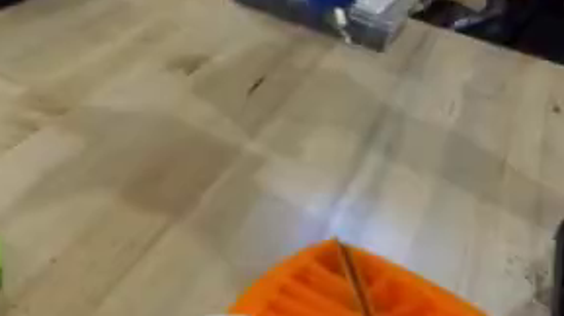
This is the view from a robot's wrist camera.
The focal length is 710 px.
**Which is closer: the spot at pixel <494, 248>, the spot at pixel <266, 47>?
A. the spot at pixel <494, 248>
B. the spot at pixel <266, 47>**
A

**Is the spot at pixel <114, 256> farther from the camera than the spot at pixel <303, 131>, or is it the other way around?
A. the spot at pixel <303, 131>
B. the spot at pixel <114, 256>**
A

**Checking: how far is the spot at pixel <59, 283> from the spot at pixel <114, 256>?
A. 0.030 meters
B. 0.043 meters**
B

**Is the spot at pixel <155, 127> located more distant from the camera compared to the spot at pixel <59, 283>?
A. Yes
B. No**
A

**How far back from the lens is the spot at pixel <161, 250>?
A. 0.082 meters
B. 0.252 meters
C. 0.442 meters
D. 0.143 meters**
C

